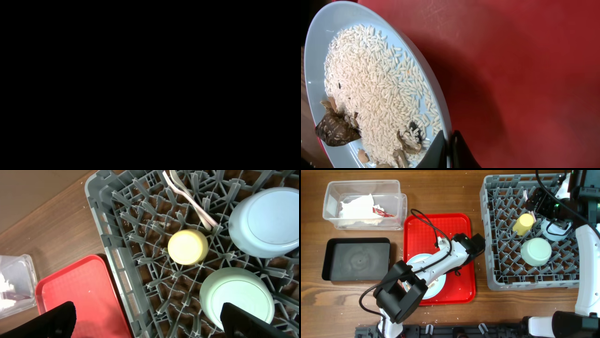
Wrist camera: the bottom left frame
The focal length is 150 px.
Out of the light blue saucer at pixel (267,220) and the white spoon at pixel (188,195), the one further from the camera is the white spoon.
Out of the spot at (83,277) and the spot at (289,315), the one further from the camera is the spot at (83,277).
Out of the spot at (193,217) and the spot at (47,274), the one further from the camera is the spot at (47,274).
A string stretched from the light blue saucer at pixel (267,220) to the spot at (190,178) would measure 19 cm.
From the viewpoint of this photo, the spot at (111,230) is 36 cm away.
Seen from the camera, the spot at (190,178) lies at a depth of 35 cm.
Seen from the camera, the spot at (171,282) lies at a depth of 36 cm.
